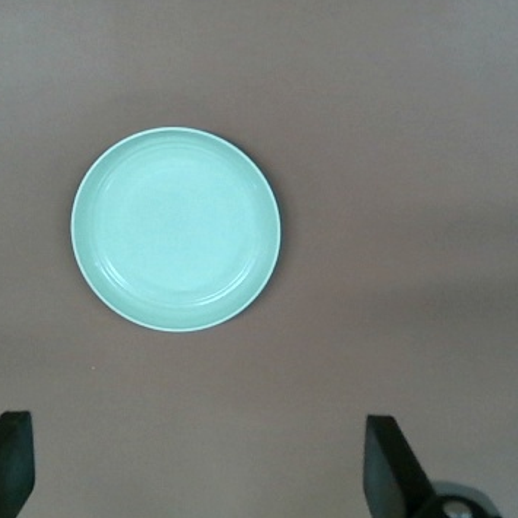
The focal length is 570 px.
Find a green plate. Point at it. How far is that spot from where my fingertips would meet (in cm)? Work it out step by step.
Where the fingertips would meet: at (204, 428), depth ≈ 16.4 cm
Green plate: at (177, 231), depth ≈ 55.4 cm
Forward = object depth - fingertip depth = 55.4 - 16.4 = 39.0 cm
Right of the fingertips ≈ -5.2 cm
Down from the fingertips ≈ -5.1 cm
Total distance = sqrt(forward^2 + right^2 + down^2) = sqrt(39.0^2 + (-5.2)^2 + (-5.1)^2) = 39.7 cm
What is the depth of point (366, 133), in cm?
53.7
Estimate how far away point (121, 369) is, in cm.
59.2
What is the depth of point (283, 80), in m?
0.529
